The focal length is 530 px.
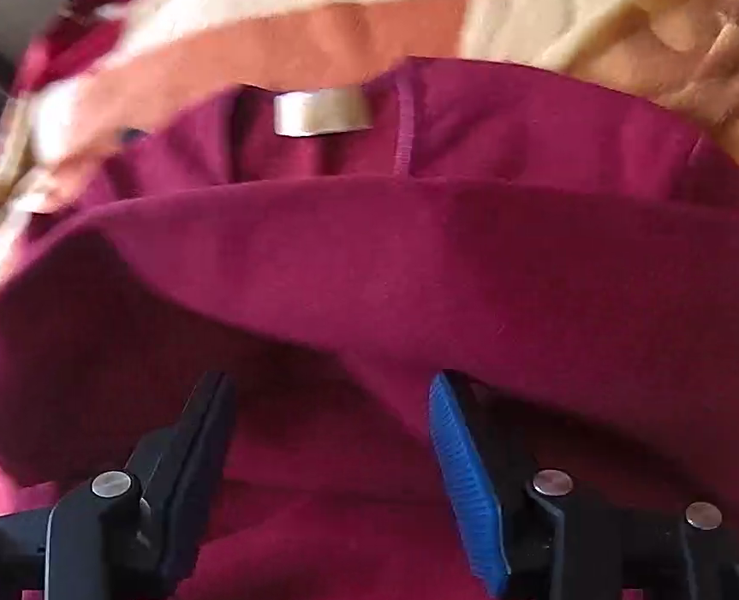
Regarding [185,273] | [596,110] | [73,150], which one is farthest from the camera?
[73,150]

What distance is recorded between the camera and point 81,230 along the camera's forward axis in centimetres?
12.7

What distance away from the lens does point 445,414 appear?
0.103 meters

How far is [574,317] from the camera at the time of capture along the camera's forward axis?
101mm

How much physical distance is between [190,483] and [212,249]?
6.1 centimetres

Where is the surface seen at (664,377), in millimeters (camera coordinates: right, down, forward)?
(62, 17, 98)

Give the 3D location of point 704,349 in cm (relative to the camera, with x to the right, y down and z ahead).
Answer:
(7.2, 1.2, 9.6)

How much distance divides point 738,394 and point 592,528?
0.055 meters

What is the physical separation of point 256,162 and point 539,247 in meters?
0.175

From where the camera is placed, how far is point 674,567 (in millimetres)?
63

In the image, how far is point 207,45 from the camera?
295 mm

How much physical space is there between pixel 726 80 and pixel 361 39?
6.71 inches

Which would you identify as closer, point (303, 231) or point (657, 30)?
point (303, 231)

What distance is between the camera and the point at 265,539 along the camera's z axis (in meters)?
0.156

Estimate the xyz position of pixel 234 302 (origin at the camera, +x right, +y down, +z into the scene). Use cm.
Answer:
(-3.3, 0.1, 12.5)

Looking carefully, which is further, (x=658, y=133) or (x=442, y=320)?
(x=658, y=133)

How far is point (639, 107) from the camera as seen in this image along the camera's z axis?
0.147 meters

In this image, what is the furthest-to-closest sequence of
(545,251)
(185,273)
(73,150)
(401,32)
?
(73,150), (401,32), (185,273), (545,251)

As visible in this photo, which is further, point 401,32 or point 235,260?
point 401,32

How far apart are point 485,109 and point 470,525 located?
0.147 m

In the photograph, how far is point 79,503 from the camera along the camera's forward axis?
68 mm

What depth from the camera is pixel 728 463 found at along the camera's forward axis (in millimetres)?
97

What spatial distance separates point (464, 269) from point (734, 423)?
7.2 centimetres
